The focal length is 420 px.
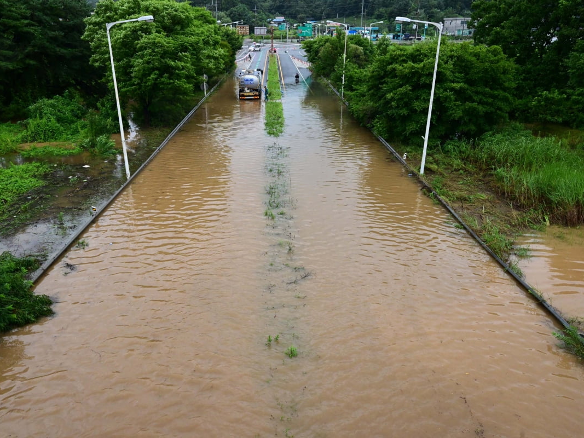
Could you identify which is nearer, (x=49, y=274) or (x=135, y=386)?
(x=135, y=386)

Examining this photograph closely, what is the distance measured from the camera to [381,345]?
24.7 ft

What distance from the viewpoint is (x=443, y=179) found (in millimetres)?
15792

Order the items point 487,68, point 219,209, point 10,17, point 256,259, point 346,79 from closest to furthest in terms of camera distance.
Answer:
point 256,259, point 219,209, point 487,68, point 10,17, point 346,79

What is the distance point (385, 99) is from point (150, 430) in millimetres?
17471

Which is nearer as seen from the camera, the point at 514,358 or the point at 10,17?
the point at 514,358

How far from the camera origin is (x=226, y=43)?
1685 inches

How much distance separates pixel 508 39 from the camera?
2395 centimetres

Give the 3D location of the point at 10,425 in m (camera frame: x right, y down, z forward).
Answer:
(-3.94, 2.89, 5.74)

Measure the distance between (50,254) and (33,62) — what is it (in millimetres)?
17267

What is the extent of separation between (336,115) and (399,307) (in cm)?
2135

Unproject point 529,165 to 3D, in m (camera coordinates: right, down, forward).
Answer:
(8.64, -1.96, 15.56)

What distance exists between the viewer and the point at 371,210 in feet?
43.8

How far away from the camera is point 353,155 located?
19.3 meters

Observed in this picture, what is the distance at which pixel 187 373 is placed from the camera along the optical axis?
6.77 metres

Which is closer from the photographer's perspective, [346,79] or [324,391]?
[324,391]

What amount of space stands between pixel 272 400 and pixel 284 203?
7916mm

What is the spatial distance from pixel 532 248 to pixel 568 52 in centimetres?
1692

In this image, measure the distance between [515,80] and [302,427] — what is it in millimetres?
22658

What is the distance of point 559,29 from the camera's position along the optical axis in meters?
23.3

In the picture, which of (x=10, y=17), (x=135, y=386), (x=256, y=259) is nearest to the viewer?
(x=135, y=386)

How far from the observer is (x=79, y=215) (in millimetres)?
12516

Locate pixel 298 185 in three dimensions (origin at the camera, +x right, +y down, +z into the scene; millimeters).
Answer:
(215, -1227, 15289)
